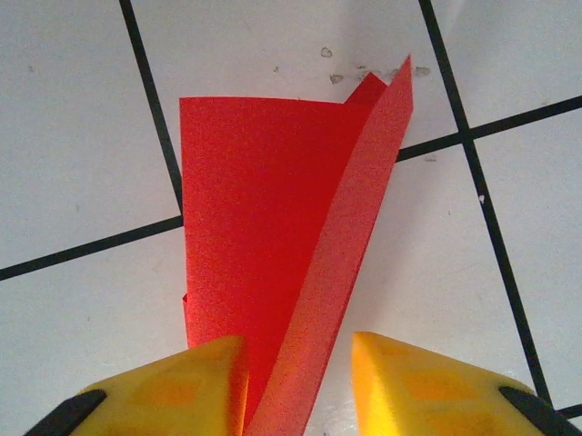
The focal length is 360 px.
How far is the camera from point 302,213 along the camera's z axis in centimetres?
11.8

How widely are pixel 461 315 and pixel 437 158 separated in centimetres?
5.4

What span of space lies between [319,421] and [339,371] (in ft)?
0.062

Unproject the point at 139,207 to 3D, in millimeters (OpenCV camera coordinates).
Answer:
(-53, -5, 126)

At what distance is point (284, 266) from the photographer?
12.0 centimetres

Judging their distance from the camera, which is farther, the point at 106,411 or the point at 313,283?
the point at 313,283

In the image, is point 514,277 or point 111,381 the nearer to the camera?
point 111,381

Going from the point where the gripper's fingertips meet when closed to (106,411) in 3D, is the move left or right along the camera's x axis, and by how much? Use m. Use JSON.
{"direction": "left", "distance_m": 0.032}

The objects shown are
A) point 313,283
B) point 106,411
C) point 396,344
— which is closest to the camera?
point 106,411

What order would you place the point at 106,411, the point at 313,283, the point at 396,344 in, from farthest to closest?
1. the point at 313,283
2. the point at 396,344
3. the point at 106,411

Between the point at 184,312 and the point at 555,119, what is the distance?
5.66 inches

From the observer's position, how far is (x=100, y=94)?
0.414 feet

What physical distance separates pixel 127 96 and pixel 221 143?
38 mm

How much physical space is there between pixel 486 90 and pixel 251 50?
0.082 meters

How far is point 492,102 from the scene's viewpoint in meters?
0.122

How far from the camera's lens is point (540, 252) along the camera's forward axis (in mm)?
121

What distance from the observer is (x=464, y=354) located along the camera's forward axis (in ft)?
0.401

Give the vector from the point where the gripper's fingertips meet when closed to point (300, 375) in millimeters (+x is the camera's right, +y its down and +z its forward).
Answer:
(1, 17, 27)

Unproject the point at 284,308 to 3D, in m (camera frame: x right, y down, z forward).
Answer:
(-0.002, 0.029, 0.120)

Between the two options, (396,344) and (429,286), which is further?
(429,286)

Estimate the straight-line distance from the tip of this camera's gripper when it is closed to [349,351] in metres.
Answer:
0.037

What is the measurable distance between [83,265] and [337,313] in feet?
0.299

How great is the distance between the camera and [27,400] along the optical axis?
12.8 cm

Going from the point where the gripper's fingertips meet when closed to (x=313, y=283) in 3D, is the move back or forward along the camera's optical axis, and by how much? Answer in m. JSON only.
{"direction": "forward", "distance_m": 0.026}

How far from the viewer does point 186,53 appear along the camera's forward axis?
125 millimetres

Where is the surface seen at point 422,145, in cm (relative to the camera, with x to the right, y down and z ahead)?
(4.5, -2.6, 12.2)

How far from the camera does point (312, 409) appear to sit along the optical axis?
123mm
